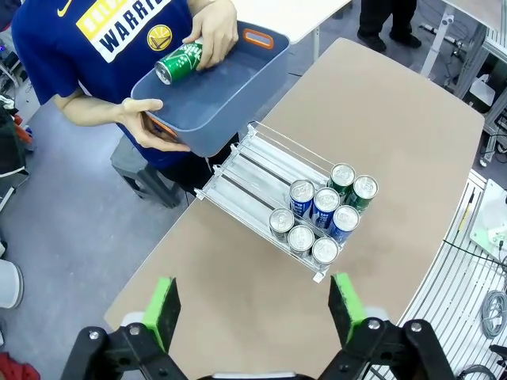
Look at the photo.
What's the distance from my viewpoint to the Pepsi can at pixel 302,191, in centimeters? 56.3
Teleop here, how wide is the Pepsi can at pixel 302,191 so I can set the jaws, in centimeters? 4.6
